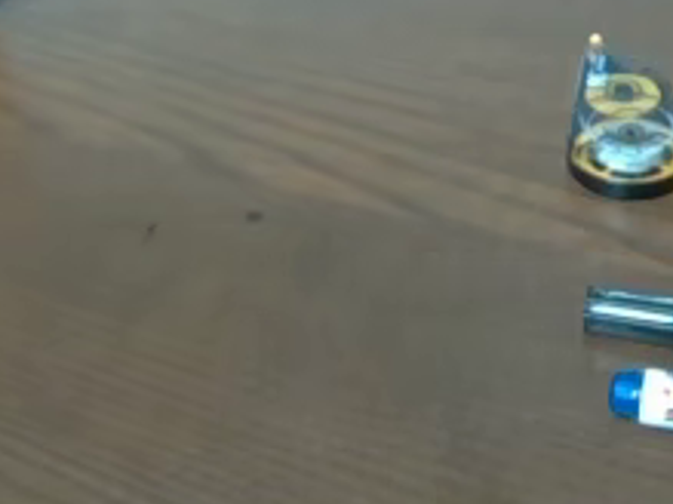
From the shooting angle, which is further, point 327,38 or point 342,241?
point 327,38

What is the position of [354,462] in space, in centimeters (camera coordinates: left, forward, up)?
(-0.6, 28.8, -6.0)

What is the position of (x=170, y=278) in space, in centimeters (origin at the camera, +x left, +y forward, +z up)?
(5.7, 35.5, -0.9)

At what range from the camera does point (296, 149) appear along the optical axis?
1.312 feet

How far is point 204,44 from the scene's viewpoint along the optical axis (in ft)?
1.54

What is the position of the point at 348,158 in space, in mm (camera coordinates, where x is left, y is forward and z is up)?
(-6, 390, 37)

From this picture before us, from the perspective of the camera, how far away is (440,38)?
0.45m

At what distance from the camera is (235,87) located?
1.438ft

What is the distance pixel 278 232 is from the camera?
0.36m

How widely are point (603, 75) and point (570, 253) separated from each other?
0.09 metres

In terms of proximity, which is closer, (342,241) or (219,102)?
(342,241)

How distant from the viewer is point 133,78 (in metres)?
0.46

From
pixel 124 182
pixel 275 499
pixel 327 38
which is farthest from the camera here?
pixel 327 38

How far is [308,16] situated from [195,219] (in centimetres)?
14.7

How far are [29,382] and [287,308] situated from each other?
85 mm

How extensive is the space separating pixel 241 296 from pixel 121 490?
7.8 cm

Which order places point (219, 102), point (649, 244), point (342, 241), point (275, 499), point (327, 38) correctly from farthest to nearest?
point (327, 38), point (219, 102), point (342, 241), point (649, 244), point (275, 499)

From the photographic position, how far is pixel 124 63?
46.6cm

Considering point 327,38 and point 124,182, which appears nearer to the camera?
point 124,182

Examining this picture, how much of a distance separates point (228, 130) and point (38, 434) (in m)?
0.15

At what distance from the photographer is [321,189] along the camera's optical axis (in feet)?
1.24

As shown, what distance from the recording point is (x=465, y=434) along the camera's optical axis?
0.29 metres

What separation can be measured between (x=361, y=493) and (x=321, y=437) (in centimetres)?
2.3
